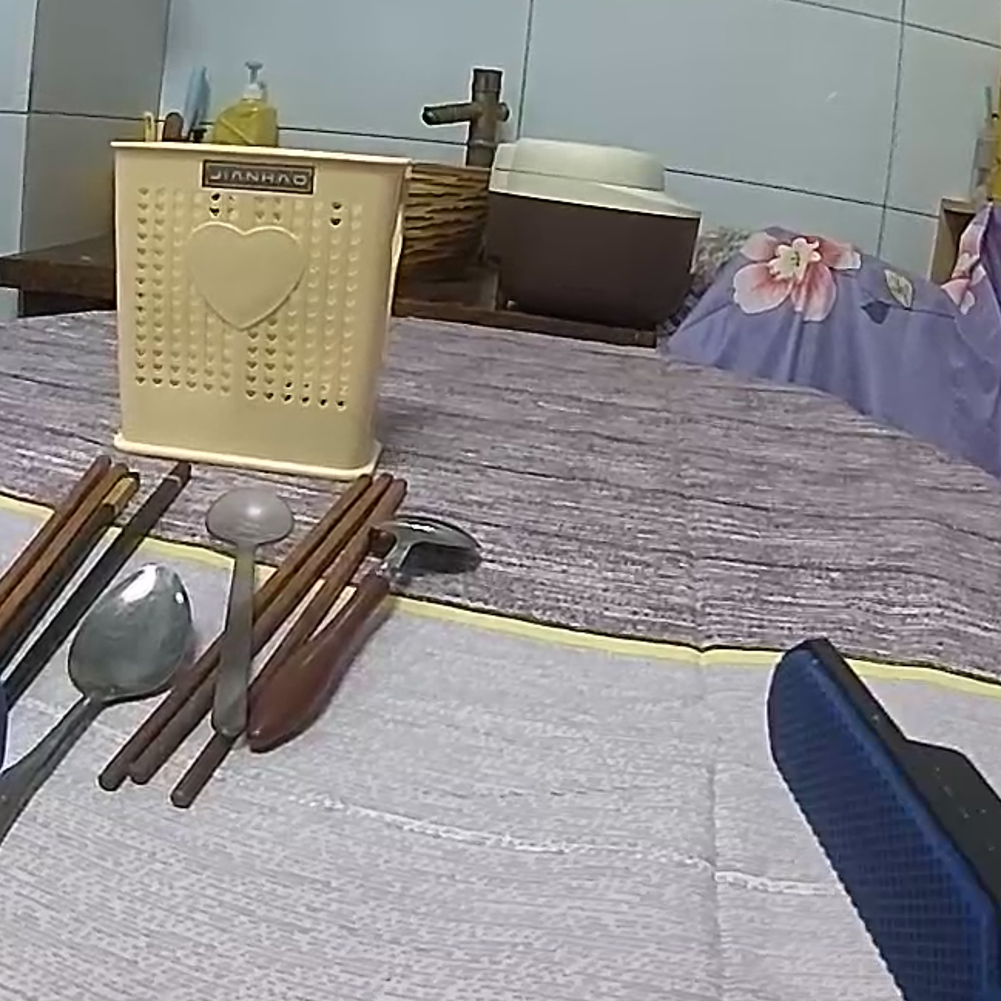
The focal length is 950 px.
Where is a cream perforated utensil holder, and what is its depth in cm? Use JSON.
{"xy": [250, 258], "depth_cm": 43.3}
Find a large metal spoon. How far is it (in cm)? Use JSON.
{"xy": [131, 648], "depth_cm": 26.5}
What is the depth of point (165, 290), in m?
0.443
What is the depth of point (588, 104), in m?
1.378
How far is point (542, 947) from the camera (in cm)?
17.5
